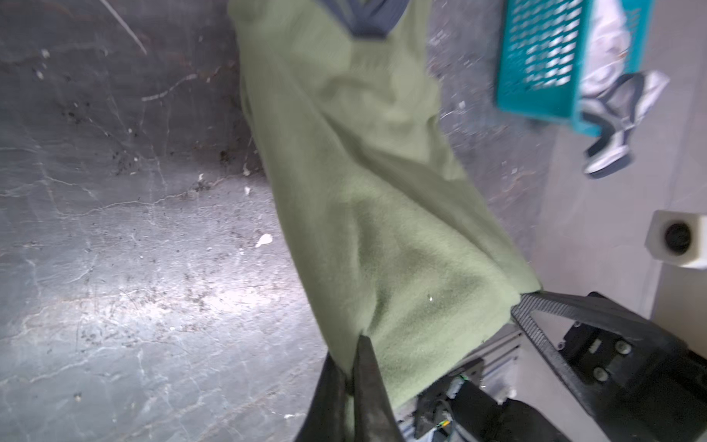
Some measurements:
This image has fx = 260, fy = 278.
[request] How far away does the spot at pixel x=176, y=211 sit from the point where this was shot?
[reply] 0.161 metres
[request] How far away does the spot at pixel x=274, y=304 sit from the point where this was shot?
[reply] 0.215 metres
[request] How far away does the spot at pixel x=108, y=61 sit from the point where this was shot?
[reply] 0.130 metres
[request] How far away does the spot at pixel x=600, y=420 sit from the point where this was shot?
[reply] 0.158 metres
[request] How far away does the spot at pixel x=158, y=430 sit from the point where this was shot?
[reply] 0.179 metres
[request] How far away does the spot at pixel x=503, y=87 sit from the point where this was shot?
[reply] 0.357 metres
